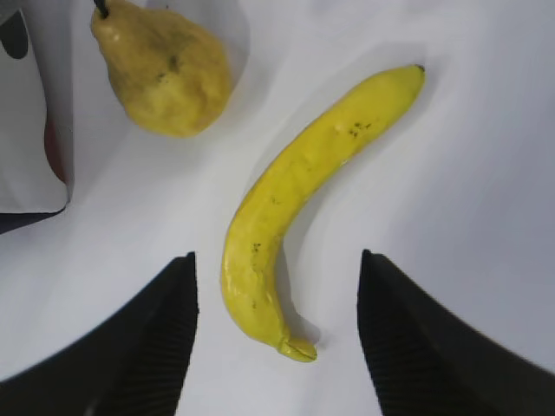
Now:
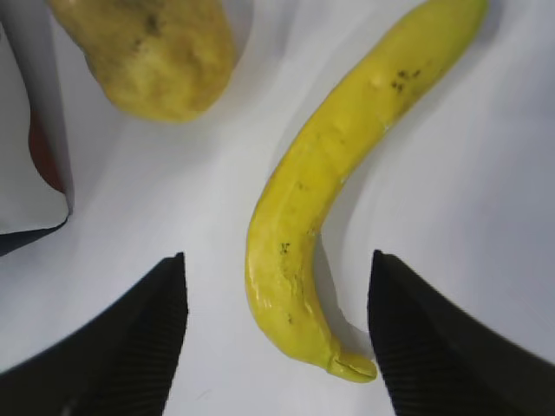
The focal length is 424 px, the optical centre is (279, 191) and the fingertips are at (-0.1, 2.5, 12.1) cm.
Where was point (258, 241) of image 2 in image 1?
[235, 240]
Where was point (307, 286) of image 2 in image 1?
[269, 279]
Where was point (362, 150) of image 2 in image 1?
[324, 177]
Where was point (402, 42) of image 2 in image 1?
[360, 101]
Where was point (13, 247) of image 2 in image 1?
[15, 226]
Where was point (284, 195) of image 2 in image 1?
[260, 206]
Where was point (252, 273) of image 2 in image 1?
[227, 265]
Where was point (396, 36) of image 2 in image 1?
[356, 96]
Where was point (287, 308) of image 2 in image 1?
[252, 296]
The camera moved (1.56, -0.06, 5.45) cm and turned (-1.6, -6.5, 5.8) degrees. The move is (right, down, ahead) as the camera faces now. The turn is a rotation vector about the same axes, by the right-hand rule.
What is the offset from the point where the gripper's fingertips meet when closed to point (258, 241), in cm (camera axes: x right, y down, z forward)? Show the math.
Same point in image 1: (235, 240)
Lens distortion: small
Without the rotation = (235, 240) rotated by (1.6, 6.5, -5.8) degrees = (288, 230)
Parallax in x = 288 − 258 = 30 px
Pixels from centre = 288 − 279 = 9 px
Depth = (focal length × move right − pixels from centre × move ahead) ÷ parallax = (424 × 1.56 − 9 × 5.45) ÷ 30 = (661.44 − 49.05) ÷ 30 = 612.39 ÷ 30 = 20.4 cm
Right of the camera = (x − centre x) × depth ÷ focal length = (258 − 279) × 20.4 ÷ 424 = -1.0 cm
Down from the camera = (y − centre y) × depth ÷ focal length = (241 − 191) × 20.4 ÷ 424 = 2.4 cm
From the fingertips = (right, down, depth) − fingertips = (-1.0, 2.4, 20.4) − (-0.1, 2.5, 12.1) = (-0.9, -0.1, 8.3) cm
Between the fingers? no
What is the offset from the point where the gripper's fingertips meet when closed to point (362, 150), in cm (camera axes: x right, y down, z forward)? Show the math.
Same point in image 1: (324, 177)
Lens distortion: small
Without the rotation = (324, 177) rotated by (1.6, 6.5, -5.8) degrees = (371, 158)
Parallax in x = 371 − 362 = 9 px, too small to triangulate
Depth ≈ 19.9 cm
Right of the camera = (x − centre x) × depth ÷ focal length = (362 − 279) × 19.9 ÷ 424 = 3.9 cm
Down from the camera = (y − centre y) × depth ÷ focal length = (150 − 191) × 19.9 ÷ 424 = -1.9 cm
From the fingertips = (right, down, depth) − fingertips = (3.9, -1.9, 19.9) − (-0.1, 2.5, 12.1) = (4.0, -4.4, 7.8) cm
Between the fingers? no
